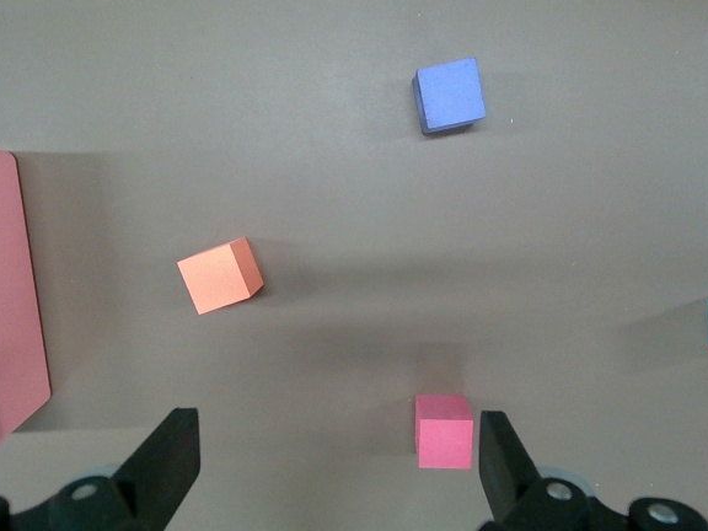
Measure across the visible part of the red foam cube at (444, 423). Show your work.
Physical size ≈ 7.9 cm
Opposite edges: (444, 395), (444, 467)
Apparent size = 467 − 395 = 72 px
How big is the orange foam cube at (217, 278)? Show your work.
Physical size ≈ 7.8 cm
Opposite edges: (187, 289), (256, 264)
Apparent size = √((256 − 187)² + (289 − 264)²) = 73 px
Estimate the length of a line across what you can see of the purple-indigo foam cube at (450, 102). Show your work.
Physical size ≈ 6.2 cm
Opposite edges: (442, 64), (456, 128)
Apparent size = √((456 − 442)² + (128 − 64)²) = 66 px
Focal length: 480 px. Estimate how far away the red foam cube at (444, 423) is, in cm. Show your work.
Distance from the camera = focal length × physical size ÷ apparent size = 480 × 7.9 ÷ 72 = 52.7 cm
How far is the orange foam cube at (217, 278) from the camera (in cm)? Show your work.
Distance from the camera = focal length × physical size ÷ apparent size = 480 × 7.8 ÷ 73 = 51.3 cm
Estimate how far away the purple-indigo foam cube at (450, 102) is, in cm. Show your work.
Distance from the camera = focal length × physical size ÷ apparent size = 480 × 6.2 ÷ 66 = 45.1 cm
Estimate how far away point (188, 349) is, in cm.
56.9
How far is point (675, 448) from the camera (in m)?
0.583
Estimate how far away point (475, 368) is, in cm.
56.9
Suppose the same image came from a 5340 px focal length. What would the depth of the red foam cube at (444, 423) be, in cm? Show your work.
Distance from the camera = focal length × physical size ÷ apparent size = 5340 × 7.9 ÷ 72 = 585.9 cm
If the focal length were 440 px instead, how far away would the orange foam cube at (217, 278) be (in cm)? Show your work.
Distance from the camera = focal length × physical size ÷ apparent size = 440 × 7.8 ÷ 73 = 47.0 cm
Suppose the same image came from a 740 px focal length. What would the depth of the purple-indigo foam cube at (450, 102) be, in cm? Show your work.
Distance from the camera = focal length × physical size ÷ apparent size = 740 × 6.2 ÷ 66 = 69.5 cm
